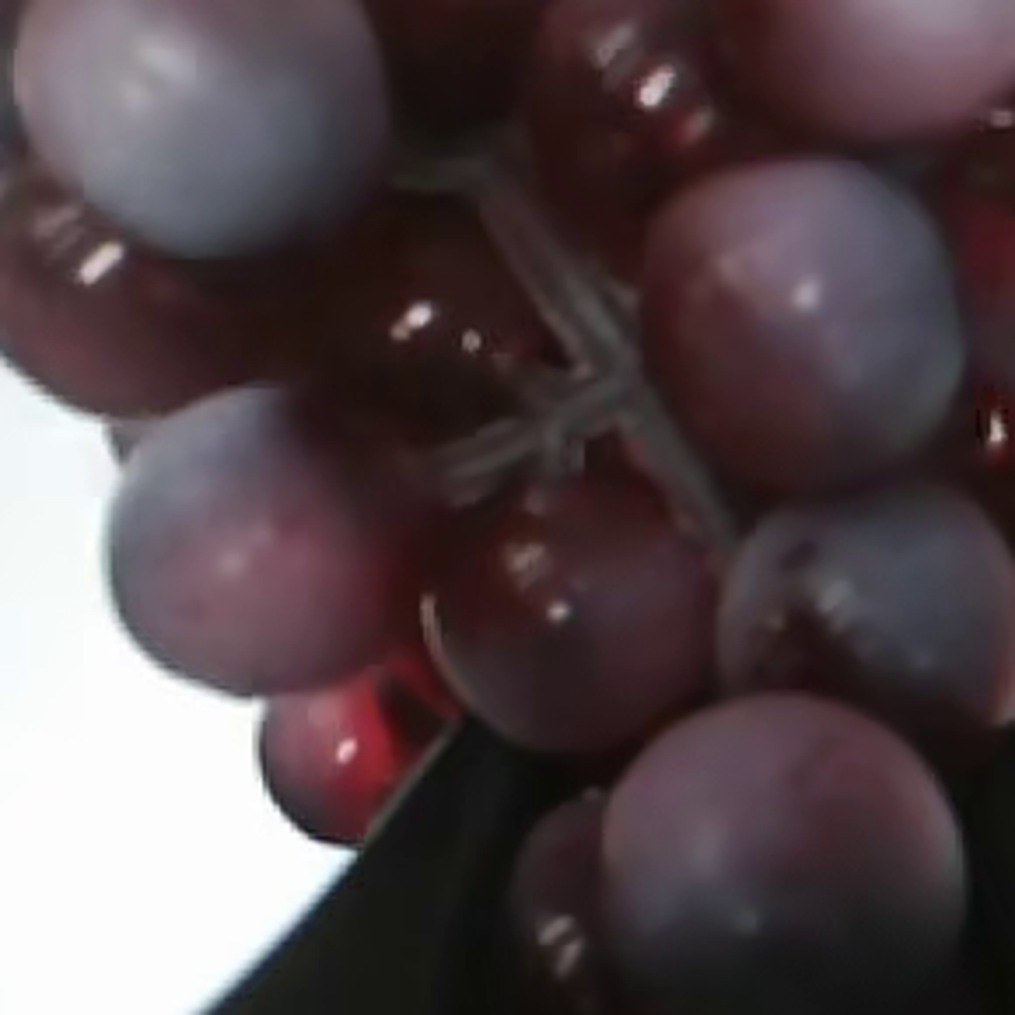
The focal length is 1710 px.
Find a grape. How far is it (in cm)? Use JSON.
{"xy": [799, 316], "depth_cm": 8.8}
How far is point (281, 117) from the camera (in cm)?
9.0
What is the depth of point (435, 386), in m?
0.10
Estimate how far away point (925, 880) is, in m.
0.08
